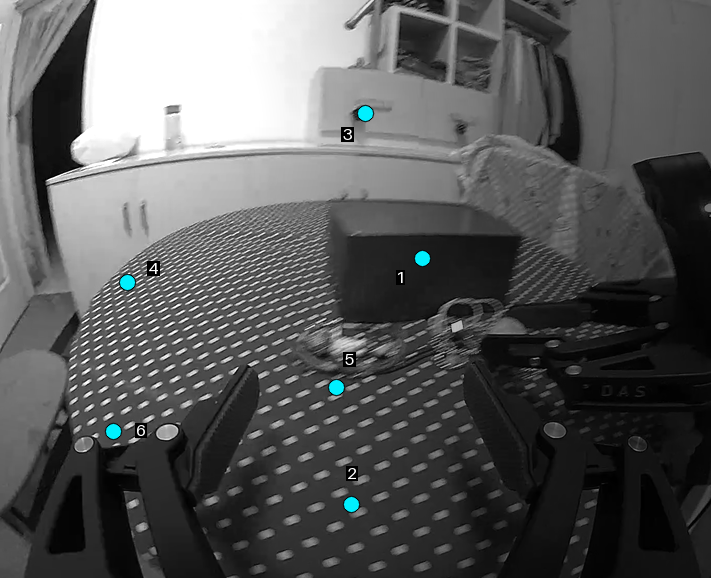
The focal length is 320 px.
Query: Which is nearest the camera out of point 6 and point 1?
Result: point 6
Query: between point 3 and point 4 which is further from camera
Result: point 3
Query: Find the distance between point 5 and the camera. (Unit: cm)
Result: 16.9
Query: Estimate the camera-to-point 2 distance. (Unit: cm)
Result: 10.9
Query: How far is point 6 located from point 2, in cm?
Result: 12.4
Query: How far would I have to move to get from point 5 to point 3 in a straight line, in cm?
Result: 107.6
